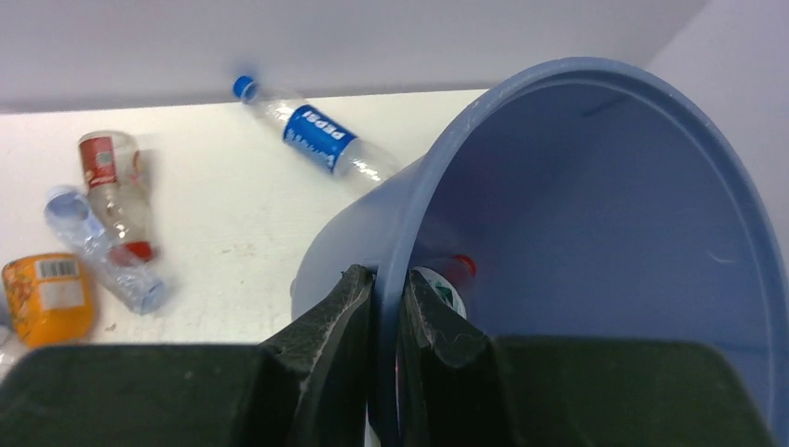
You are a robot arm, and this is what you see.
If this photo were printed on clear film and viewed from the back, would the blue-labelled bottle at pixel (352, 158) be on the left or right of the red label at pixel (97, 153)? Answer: left
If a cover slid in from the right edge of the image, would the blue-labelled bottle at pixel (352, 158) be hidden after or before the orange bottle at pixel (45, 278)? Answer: before
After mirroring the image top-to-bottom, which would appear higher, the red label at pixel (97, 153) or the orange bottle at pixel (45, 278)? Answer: the orange bottle
